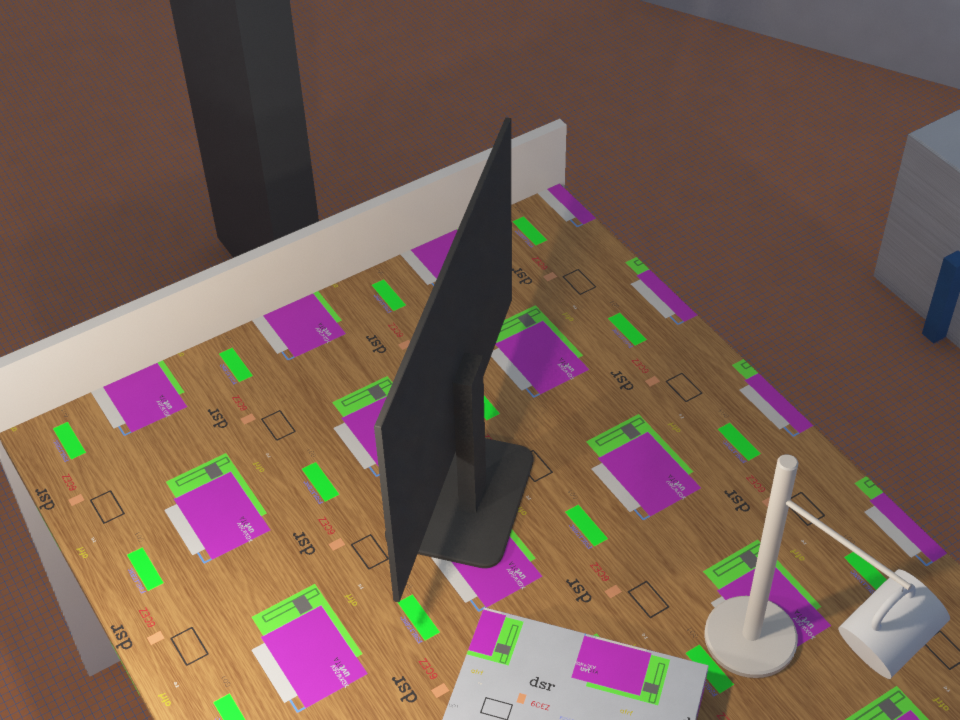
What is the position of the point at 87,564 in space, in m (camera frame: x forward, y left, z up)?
(2.061, 0.544, -0.284)

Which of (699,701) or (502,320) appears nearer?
(699,701)

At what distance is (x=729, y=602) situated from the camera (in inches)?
78.05

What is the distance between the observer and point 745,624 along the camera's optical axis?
1.928 meters

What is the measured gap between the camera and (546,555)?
205.6cm

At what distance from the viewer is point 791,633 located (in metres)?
1.948

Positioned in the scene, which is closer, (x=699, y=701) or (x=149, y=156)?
(x=699, y=701)

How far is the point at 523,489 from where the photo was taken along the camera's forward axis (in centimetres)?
212.4

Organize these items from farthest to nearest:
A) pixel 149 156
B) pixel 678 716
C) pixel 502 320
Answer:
1. pixel 149 156
2. pixel 502 320
3. pixel 678 716

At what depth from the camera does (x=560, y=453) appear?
2.178 metres

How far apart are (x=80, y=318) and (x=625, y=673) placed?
1.905 metres

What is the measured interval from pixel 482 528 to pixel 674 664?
34.9 cm

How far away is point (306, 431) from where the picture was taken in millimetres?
2216

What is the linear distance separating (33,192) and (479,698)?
7.448ft

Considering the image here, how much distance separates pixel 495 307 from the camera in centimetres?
209.0

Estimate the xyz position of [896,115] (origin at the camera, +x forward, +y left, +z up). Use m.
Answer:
(3.791, -1.063, 0.624)

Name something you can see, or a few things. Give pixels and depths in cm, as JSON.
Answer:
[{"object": "mug", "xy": [894, 624], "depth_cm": 165.4}]

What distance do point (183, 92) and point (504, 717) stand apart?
2.512 meters
